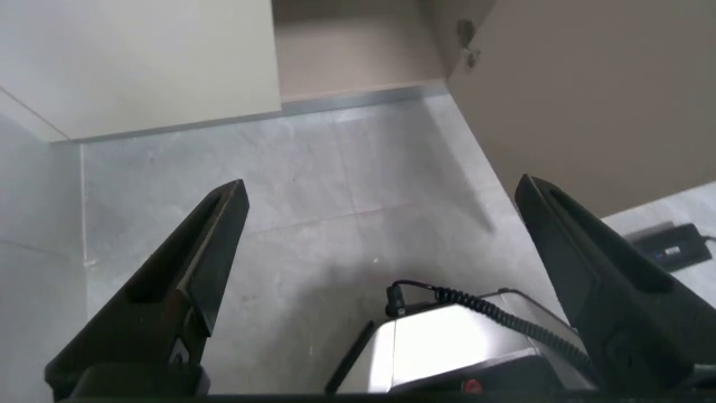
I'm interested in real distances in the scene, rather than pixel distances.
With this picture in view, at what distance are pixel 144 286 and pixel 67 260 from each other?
2.347 feet

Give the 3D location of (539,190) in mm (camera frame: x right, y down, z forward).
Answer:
(62, -5, 122)

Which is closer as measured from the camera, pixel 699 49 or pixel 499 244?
pixel 699 49

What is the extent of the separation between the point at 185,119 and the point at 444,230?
57.0 cm

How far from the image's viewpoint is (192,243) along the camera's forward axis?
0.332 feet

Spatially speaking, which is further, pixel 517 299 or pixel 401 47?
pixel 401 47

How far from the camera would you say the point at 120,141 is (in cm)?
73.6

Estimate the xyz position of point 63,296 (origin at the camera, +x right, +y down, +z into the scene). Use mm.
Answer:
(-492, 154, 602)

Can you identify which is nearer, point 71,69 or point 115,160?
point 71,69

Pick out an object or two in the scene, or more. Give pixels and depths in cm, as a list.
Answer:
- grey tiled floor (336, 202): 78.8 cm

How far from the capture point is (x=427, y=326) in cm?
52.1

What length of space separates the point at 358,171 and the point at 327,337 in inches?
13.90

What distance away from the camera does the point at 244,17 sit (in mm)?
454

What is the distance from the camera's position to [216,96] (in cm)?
59.3

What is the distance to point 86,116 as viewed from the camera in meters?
0.56

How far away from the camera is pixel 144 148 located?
0.74 metres

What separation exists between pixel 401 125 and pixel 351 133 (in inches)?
4.73

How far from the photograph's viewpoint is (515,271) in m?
0.82
